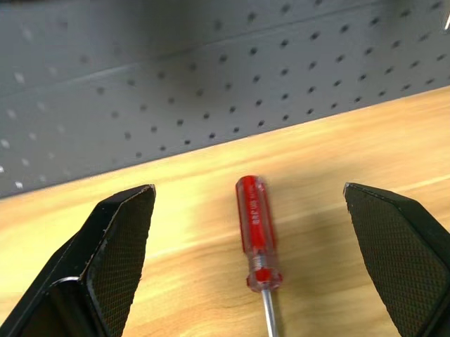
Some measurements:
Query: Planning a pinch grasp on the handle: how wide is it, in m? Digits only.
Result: 0.023
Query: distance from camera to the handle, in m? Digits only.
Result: 0.193
